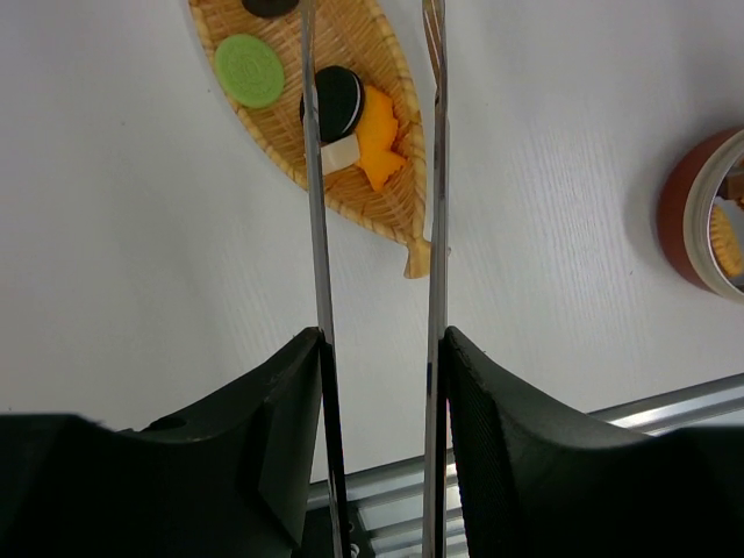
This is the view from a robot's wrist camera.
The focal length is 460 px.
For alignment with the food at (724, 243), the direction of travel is right.
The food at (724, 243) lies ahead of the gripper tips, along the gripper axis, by twelve centimetres.
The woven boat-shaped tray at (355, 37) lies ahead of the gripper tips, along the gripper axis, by twenty-two centimetres.
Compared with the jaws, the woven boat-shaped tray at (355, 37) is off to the left.
